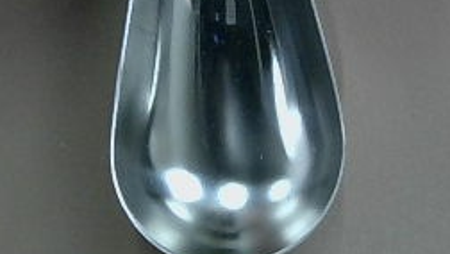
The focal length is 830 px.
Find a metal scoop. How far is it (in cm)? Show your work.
Pixel: (225, 143)
Edge pixels: (125, 210), (325, 210)
Size in pixels = 325 - 125 = 200 px
True size ~ 8.2 cm
Depth = focal length * true size / size in pixels = 830 * 8.2 / 200 = 34.0 cm
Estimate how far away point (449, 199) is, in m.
0.378
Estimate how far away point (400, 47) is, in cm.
37.2
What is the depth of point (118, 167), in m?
0.340
